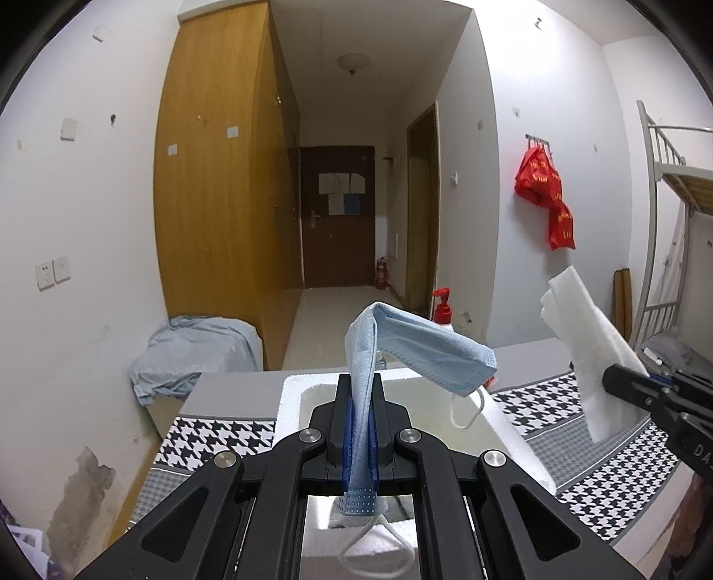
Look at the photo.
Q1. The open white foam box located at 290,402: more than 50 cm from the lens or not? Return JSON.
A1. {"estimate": false}

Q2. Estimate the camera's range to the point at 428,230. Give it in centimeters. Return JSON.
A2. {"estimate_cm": 271.2}

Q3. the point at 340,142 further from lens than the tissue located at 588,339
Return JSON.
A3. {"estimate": true}

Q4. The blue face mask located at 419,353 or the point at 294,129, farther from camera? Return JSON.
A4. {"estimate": "point at 294,129"}

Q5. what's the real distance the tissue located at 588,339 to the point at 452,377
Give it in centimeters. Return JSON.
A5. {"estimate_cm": 9.6}

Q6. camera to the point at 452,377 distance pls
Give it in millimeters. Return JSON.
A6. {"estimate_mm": 155}

